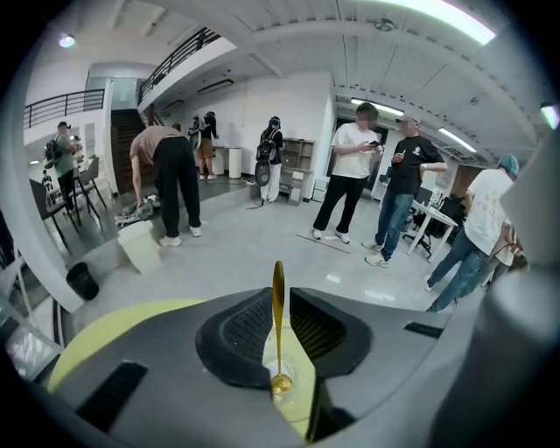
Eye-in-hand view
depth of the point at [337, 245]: 62.4 inches
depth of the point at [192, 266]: 41.3 inches
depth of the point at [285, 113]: 87.6 inches
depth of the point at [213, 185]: 90.1 inches
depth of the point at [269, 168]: 86.5 inches
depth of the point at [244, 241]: 58.1 inches
